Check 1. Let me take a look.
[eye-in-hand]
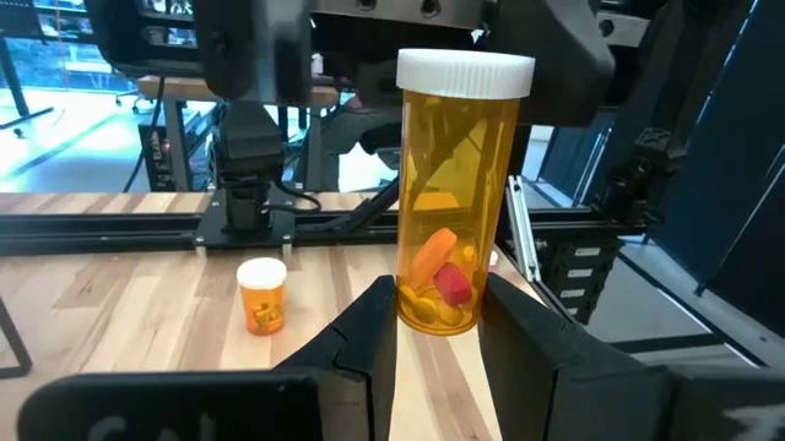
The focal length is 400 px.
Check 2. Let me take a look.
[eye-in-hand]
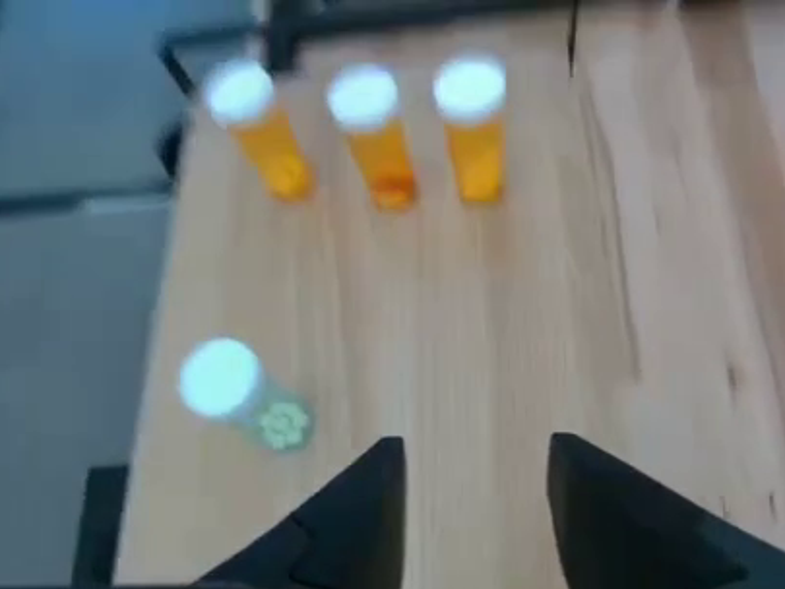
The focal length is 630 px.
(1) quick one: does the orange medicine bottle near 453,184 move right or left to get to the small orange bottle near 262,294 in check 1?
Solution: Left
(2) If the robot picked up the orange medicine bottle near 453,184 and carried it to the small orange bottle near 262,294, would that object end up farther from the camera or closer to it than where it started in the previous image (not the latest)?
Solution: Farther
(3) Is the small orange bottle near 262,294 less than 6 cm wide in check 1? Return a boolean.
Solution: True
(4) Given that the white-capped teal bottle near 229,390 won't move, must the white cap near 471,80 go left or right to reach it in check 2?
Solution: Left
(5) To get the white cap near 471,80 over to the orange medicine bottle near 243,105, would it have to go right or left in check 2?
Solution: Left
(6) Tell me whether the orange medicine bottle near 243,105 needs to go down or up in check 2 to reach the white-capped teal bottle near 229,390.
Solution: Down
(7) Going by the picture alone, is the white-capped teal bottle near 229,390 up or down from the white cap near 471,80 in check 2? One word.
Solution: Down
